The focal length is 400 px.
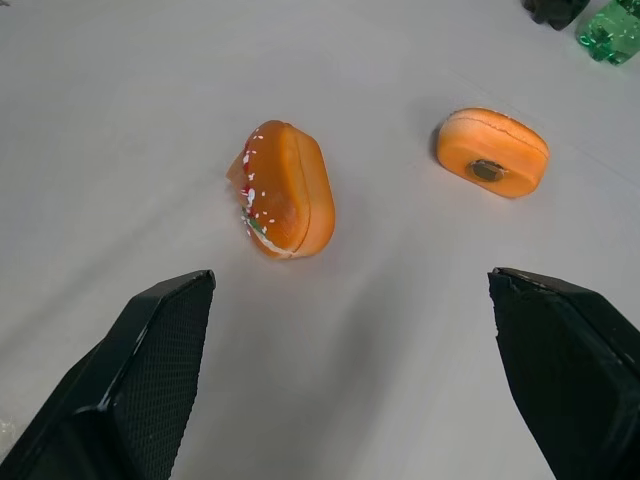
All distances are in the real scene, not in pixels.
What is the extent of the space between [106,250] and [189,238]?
0.132 ft

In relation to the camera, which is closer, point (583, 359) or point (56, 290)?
point (583, 359)

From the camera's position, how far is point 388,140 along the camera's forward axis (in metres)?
0.287

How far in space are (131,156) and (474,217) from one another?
0.222 metres

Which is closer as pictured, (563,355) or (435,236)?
(563,355)

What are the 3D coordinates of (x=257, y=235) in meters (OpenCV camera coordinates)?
(-0.031, -0.003, 0.210)

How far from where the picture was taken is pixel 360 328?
20.5 cm

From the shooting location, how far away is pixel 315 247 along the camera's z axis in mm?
213

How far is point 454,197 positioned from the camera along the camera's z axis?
0.901 ft

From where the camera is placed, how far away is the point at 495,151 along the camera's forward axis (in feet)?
0.878

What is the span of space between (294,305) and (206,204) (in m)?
0.076

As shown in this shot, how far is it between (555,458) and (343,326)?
136mm

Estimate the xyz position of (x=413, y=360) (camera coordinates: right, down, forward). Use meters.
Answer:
(0.050, 0.061, 0.201)

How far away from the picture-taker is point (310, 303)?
0.674 ft

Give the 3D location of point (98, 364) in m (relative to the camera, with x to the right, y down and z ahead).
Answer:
(-0.034, 0.020, 0.062)

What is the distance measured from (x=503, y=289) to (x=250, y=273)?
5.44 inches

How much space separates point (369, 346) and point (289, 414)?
2.11 inches

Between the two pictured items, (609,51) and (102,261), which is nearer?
(102,261)

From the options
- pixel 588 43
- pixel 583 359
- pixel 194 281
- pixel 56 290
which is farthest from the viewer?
pixel 588 43

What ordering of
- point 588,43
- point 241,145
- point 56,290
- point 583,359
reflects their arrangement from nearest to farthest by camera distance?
point 583,359 → point 56,290 → point 241,145 → point 588,43

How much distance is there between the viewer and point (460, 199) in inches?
10.82

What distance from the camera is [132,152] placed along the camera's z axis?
0.747 feet

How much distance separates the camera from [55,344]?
0.555 feet
